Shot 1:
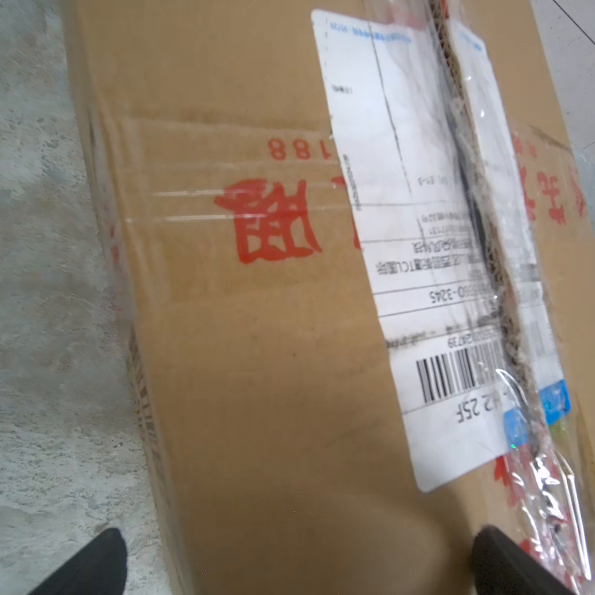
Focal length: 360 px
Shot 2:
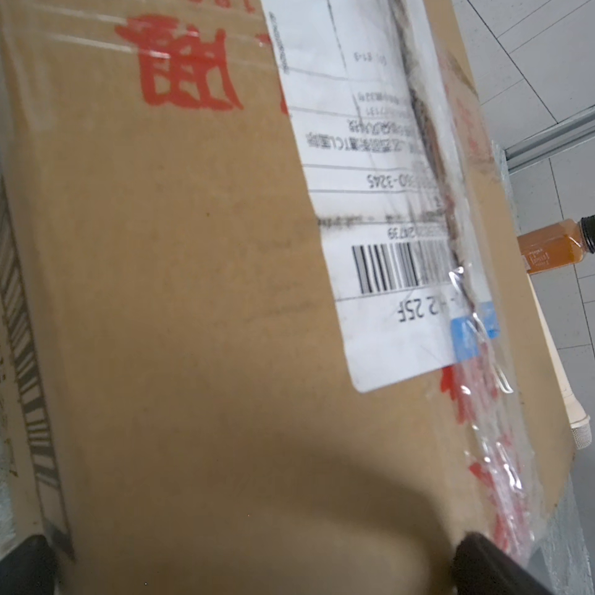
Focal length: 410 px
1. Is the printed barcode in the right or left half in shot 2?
Right.
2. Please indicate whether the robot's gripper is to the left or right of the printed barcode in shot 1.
Left.
